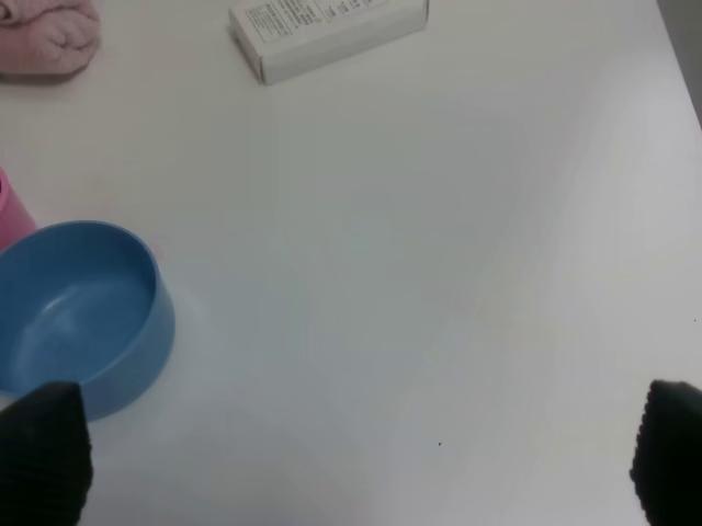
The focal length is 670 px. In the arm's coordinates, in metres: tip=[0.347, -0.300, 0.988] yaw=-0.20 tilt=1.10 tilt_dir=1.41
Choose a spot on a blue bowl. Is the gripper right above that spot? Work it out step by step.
Blue bowl: pixel (76, 312)
Going straight down, the gripper lands: below the picture
Offset right in the picture ≈ -0.185 m
Offset up in the picture ≈ 0.201 m
Picture right, in the arm's axes = (cos(yaw), sin(yaw)) = (cos(-0.20), sin(-0.20)) = (0.980, -0.199)
Picture up, in the arm's axes = (-sin(yaw), cos(yaw)) = (0.199, 0.980)
Move = offset right * picture right + offset up * picture up = -0.185 * (0.980, -0.199) + 0.201 * (0.199, 0.980) = (-0.141, 0.234) m
Goal = tip + move = (0.347, -0.300) + (-0.141, 0.234) = (0.206, -0.066) m
Length of the move = sqrt((-0.141)^2 + 0.234^2) = 0.273 m
Lined up (within 0.02 m)? 0.273 >= 0.02, so no
